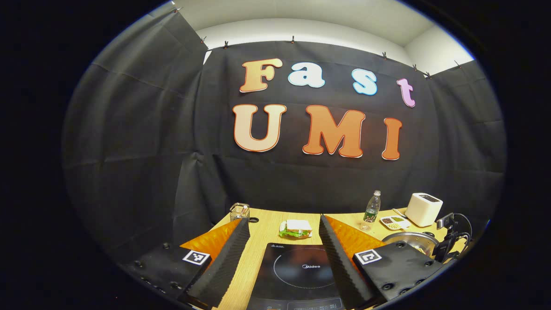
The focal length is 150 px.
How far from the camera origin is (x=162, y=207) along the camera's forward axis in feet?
1.806

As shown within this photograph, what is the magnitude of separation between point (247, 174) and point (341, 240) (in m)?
0.787

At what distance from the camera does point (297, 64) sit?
2.663ft

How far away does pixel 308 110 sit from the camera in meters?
0.787

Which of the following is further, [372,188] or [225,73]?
[225,73]

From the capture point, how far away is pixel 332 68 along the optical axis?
0.778 m

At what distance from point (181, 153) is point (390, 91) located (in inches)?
56.24

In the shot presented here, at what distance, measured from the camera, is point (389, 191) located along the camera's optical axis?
0.728m

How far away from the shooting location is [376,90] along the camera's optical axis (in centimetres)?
73.5

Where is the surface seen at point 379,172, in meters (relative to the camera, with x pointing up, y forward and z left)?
(-0.120, 0.740, -0.624)

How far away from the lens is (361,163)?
75.3 centimetres

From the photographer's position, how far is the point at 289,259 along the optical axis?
0.300 metres

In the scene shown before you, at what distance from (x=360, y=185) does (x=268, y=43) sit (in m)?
1.304

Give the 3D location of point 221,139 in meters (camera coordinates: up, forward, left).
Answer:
(0.107, 0.867, 0.329)

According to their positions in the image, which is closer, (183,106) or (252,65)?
(183,106)

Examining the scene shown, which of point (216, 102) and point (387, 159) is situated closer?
point (387, 159)

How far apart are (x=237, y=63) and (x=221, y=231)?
3.754 feet
